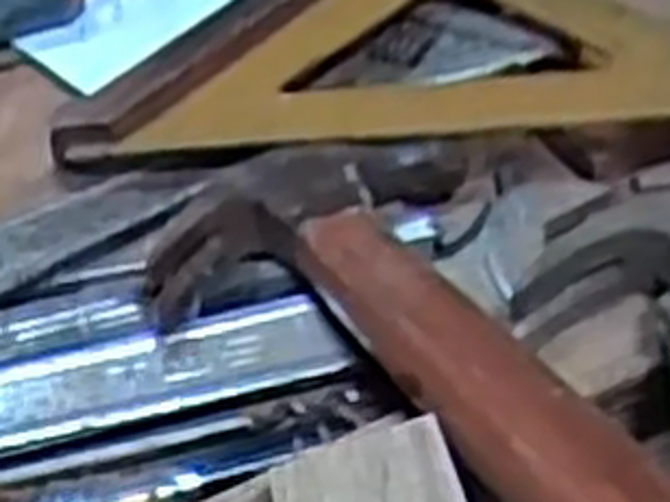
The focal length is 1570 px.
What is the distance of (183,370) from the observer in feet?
1.328

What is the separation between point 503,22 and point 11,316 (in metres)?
0.169

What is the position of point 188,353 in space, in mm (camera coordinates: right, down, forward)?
(-38, 27, 408)

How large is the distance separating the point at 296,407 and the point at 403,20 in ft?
0.434

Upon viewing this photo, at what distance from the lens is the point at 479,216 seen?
0.440 m

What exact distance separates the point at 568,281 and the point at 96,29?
19.3cm

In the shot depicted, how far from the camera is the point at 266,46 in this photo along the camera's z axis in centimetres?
46.1

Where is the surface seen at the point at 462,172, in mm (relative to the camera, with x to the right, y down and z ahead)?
(35, -21, 440)

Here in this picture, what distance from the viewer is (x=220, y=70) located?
1.479ft

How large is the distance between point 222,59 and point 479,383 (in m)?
0.148

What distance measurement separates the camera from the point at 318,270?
405mm

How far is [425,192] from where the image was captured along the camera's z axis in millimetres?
447

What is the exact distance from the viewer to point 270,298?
0.419 metres

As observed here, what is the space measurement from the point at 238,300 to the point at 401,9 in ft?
0.372

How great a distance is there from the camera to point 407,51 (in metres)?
0.474

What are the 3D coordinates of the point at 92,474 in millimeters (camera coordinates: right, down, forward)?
(-62, 57, 397)

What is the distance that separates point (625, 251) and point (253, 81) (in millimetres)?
126

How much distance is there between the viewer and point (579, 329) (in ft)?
1.306
